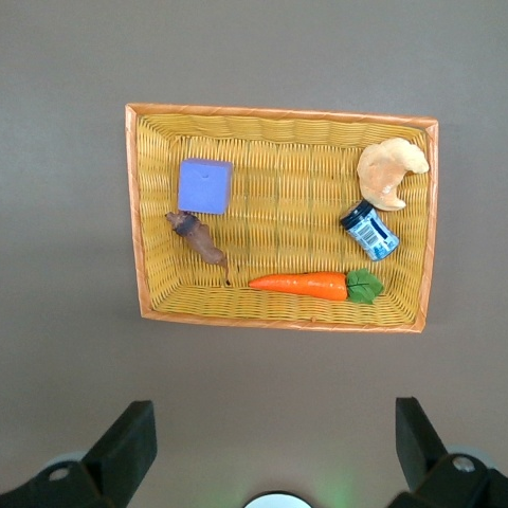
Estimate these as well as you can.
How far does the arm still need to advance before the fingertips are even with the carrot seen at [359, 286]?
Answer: about 16.3 inches
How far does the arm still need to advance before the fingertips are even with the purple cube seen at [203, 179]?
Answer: about 14.7 inches
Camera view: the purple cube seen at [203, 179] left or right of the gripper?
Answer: left
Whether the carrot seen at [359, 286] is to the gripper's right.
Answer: yes
